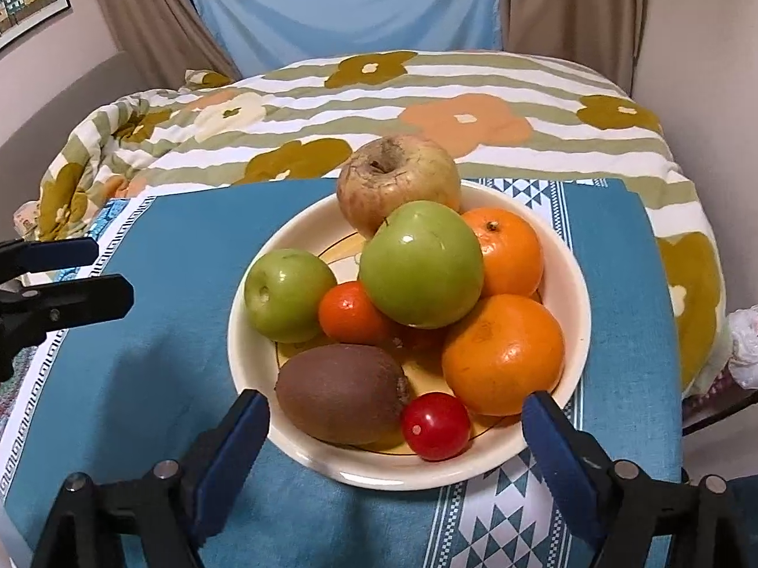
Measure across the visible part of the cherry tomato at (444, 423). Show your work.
Actual size ≈ 3.0 cm
Opposite edges: (404, 437), (469, 415)
Apparent size = √((469 − 404)² + (437 − 415)²) = 69 px
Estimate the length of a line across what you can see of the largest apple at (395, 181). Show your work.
Actual size ≈ 6.9 cm
Opposite edges: (337, 200), (456, 163)
Apparent size = √((456 − 337)² + (200 − 163)²) = 125 px
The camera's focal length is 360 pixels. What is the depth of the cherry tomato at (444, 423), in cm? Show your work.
Distance = focal length × actual size ÷ apparent size = 360 × 3.0 ÷ 69 = 15.7 cm
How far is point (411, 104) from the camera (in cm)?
74.4
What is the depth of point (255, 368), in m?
0.179
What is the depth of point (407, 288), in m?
0.141
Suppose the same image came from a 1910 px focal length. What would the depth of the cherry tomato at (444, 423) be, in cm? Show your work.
Distance = focal length × actual size ÷ apparent size = 1910 × 3.0 ÷ 69 = 83.0 cm
